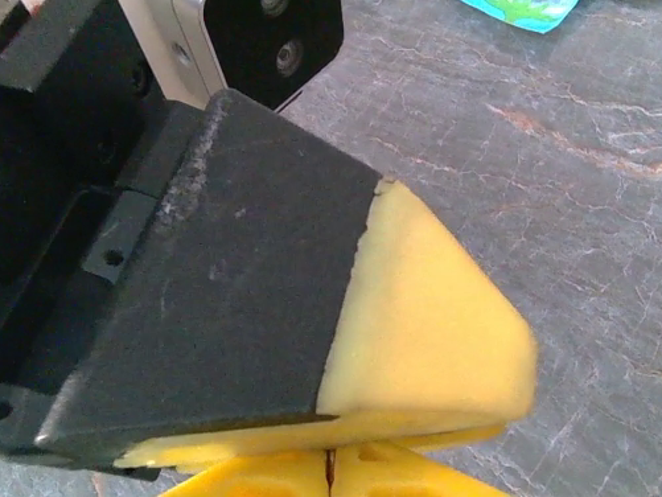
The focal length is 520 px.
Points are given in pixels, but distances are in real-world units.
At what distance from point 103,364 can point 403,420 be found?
40mm

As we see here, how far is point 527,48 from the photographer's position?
31.1 cm

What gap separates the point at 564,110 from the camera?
28.2 centimetres

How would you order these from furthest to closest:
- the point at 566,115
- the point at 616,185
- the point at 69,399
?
the point at 566,115 → the point at 616,185 → the point at 69,399

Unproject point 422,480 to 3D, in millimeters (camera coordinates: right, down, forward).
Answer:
(13, 32, 71)

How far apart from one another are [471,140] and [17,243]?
24.9 centimetres

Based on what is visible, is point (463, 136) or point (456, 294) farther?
point (463, 136)

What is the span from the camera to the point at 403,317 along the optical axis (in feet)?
0.233

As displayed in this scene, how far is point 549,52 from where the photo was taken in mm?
306

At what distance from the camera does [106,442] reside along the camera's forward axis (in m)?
0.064

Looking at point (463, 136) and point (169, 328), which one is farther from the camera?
point (463, 136)

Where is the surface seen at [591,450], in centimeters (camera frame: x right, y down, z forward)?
(10.1, 7.8, 19.7)

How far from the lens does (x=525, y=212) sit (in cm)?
25.6

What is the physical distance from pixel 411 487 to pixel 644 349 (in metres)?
0.184

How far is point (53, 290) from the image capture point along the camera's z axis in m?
0.082

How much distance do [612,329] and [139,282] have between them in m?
0.210

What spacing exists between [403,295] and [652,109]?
0.871 ft

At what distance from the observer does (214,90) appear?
4.98 inches

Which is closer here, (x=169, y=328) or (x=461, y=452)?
(x=169, y=328)

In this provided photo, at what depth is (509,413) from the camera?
7.9cm

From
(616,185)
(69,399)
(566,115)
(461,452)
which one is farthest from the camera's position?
(566,115)

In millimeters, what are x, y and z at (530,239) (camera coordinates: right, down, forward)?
(96, -4, 248)
